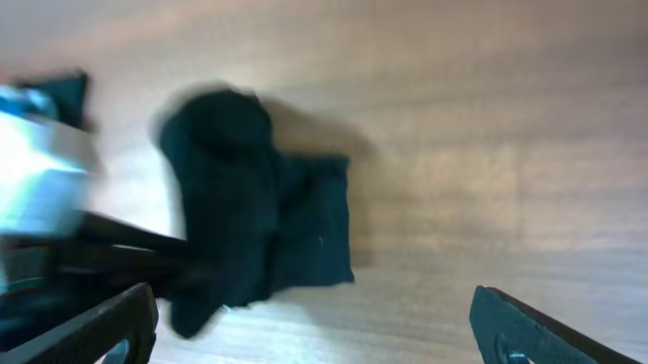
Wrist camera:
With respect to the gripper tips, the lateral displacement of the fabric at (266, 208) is 2.0 inches to the left.
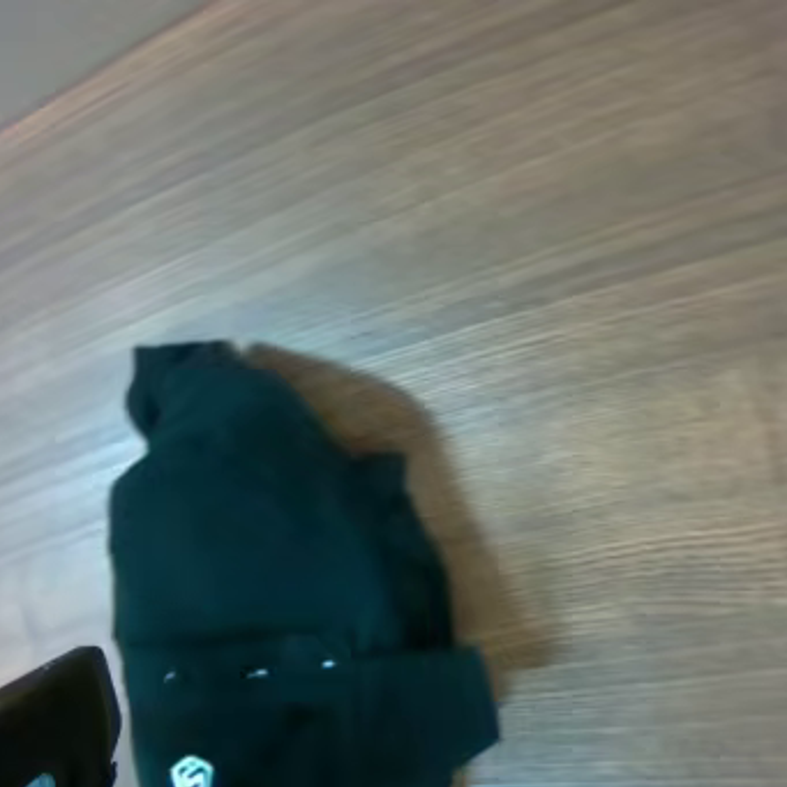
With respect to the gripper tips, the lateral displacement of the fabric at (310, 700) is 3.0 inches to the left.
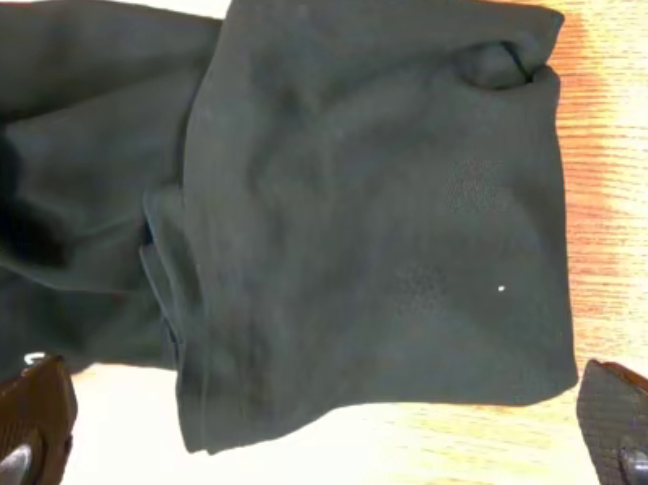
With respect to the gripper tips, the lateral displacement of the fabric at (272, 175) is 1.0 inches to the left.
